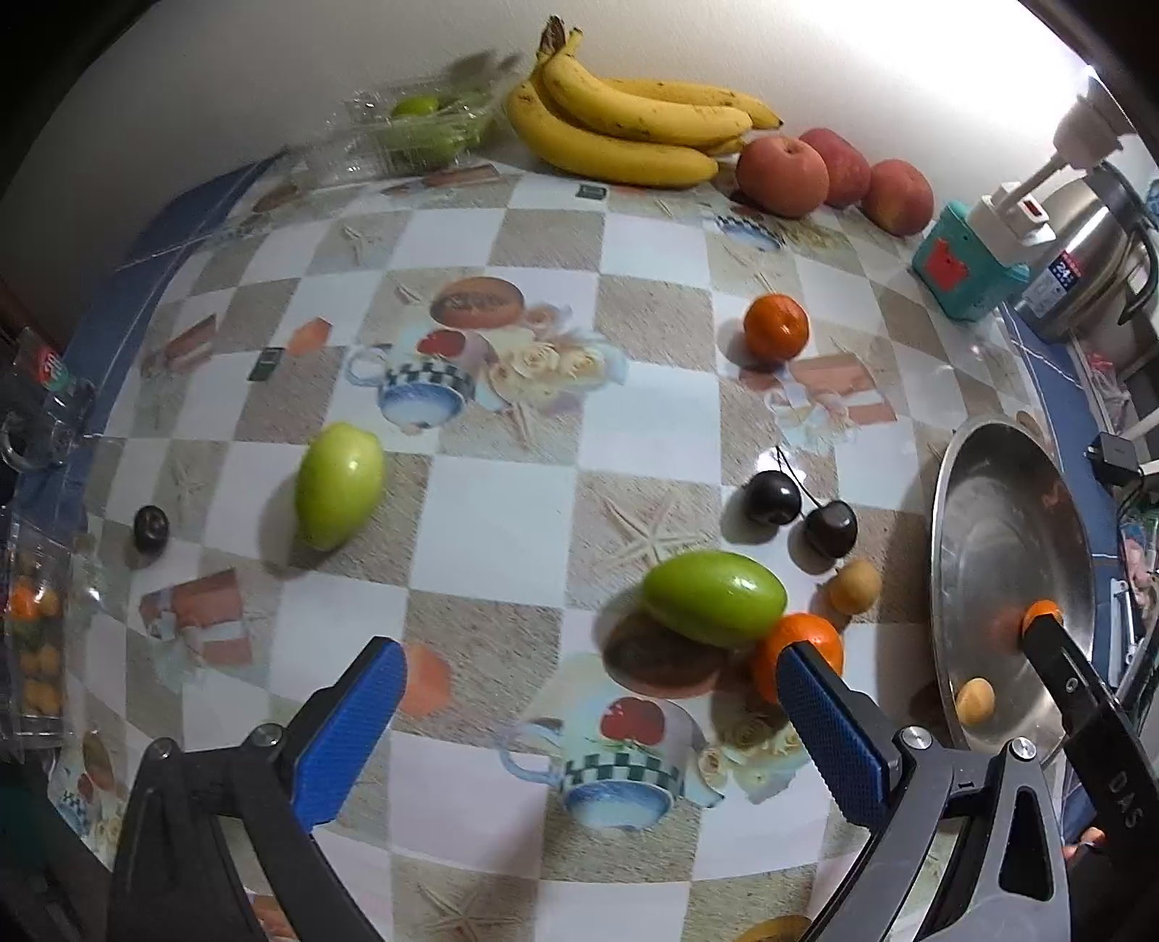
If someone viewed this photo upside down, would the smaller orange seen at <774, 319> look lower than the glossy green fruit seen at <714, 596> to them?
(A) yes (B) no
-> (A) yes
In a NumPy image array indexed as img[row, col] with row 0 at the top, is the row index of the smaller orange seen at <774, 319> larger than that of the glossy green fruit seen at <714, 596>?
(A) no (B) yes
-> (A) no
